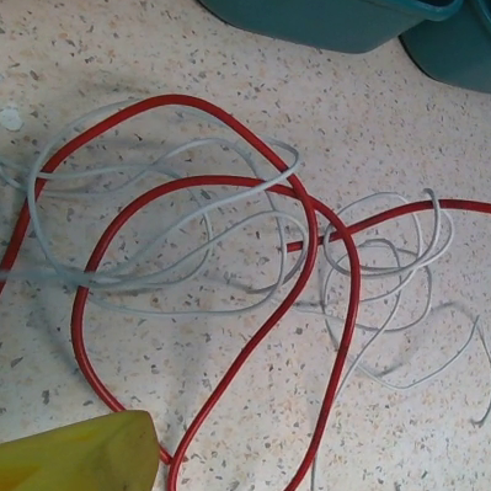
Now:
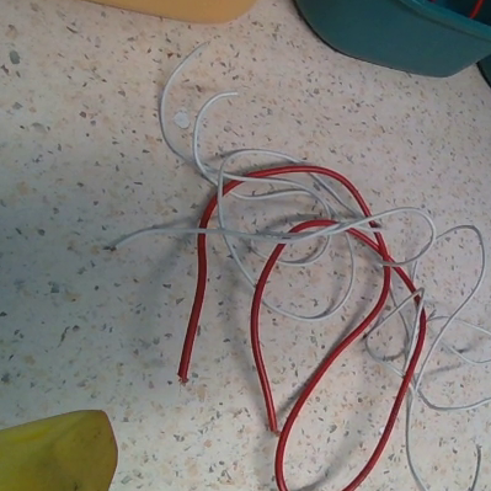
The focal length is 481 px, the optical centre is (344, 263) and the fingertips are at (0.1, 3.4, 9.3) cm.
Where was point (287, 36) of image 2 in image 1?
[161, 4]
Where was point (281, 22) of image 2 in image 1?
out of view
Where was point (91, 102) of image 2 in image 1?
out of view
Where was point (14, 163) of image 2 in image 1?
out of view
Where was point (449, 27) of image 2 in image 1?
out of view
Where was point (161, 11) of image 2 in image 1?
out of view
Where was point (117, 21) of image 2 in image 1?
out of view
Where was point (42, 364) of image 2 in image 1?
out of view
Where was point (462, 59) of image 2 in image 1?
[379, 34]
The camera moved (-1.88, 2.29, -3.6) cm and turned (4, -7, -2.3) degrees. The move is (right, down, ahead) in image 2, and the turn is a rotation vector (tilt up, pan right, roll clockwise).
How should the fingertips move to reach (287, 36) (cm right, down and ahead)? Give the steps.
Same point in image 1: (161, 4)
Lens distortion: small
Corrected for the turn = (161, 4) rotated by (-4, 7, 2.3) degrees = (239, 49)
Disparity in x = 239 - 287 = -48 px
Pixels from centre = 239 - 344 = -105 px
Depth = (focal length * move right - pixels from centre * move ahead) / disparity = (481 * (-1.88) - (-105) * (-3.6)) / (-48) = (-904.28 - 378) / (-48) = -1282.28 / (-48) = 26.7 cm
Right of the camera = (x - centre x) * depth / focal length = (287 - 344) * 26.7 / 481 = -3.2 cm
Down from the camera = (y - centre y) * depth / focal length = (36 - 263) * 26.7 / 481 = -12.6 cm
Offset = (right, down, depth) - fingertips = (-3.2, -12.6, 26.7) - (0.1, 3.4, 9.3) = (-3.3, -16.0, 17.4) cm
Would the fingertips close on that exact spot? no
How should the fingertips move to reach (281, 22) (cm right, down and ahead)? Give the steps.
Same point in image 1: out of view, so can't triangulate
Estimated depth: about 26.2 cm
Right of the camera: about -3.5 cm
Down from the camera: about -13.3 cm
Offset = (right, down, depth) - fingertips = (-3.5, -13.3, 26.2) - (0.1, 3.4, 9.3) = (-3.6, -16.7, 16.9) cm
Would the fingertips close on that exact spot? no
